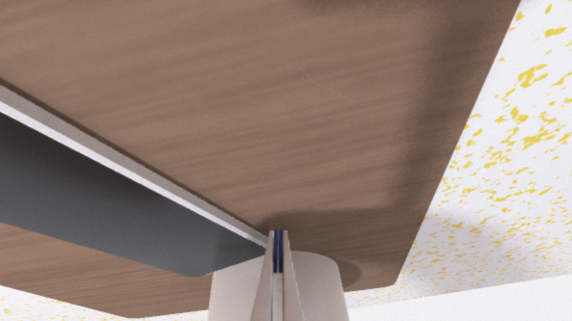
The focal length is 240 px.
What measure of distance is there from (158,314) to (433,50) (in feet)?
1.202

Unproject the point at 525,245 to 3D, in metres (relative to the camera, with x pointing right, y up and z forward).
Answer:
(0.195, -0.070, 0.200)

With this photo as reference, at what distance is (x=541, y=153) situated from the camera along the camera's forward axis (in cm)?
11.3

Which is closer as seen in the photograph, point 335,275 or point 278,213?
point 278,213

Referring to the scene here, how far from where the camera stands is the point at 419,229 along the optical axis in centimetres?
16.4

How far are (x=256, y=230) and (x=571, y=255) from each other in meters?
0.301

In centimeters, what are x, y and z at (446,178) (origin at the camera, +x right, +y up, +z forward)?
(8.0, -0.9, 12.2)

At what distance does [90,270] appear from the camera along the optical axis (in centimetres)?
17.4

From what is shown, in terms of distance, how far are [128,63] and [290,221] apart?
10.9 cm

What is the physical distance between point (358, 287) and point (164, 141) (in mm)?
255

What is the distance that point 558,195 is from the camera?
0.469ft

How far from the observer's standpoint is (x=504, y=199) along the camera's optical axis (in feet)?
0.465

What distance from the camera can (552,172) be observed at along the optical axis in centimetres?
12.5

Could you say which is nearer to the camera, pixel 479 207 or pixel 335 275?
pixel 479 207

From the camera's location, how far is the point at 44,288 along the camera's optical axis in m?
0.196

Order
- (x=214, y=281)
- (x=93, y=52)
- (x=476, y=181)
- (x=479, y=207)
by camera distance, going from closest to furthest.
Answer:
1. (x=93, y=52)
2. (x=476, y=181)
3. (x=479, y=207)
4. (x=214, y=281)

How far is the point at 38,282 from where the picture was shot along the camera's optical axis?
185mm
